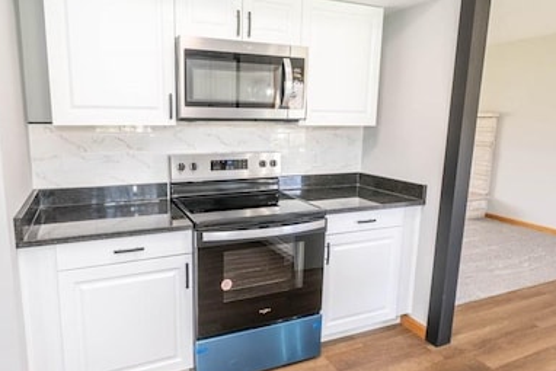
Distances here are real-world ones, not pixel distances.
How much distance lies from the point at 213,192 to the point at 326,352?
1.21m

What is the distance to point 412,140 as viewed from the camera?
2.46 metres

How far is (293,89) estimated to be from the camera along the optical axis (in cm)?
206

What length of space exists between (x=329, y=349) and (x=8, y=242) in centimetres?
187

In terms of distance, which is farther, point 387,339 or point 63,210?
point 387,339

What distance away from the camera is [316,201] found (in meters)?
2.35

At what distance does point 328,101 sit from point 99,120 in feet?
4.44

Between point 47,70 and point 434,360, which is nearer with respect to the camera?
point 47,70

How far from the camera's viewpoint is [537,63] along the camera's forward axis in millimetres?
4915

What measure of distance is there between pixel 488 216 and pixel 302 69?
15.3 ft

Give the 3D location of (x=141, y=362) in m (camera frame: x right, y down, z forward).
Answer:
(-0.69, 0.89, 1.78)

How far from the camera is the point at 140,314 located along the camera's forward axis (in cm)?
173

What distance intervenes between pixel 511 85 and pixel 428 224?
3.88 m

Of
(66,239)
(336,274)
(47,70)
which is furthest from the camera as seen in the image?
(336,274)

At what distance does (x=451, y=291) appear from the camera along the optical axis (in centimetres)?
237

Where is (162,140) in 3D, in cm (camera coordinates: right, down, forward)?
(-72, -28, 217)

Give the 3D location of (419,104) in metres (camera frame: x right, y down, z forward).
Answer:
(0.87, -0.51, 2.39)

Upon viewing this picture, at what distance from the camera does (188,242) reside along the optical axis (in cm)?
179

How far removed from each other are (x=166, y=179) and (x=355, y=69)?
1389mm

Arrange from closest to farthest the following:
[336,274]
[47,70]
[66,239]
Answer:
1. [66,239]
2. [47,70]
3. [336,274]

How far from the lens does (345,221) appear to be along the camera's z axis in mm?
2223

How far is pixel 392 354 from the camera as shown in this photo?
233cm
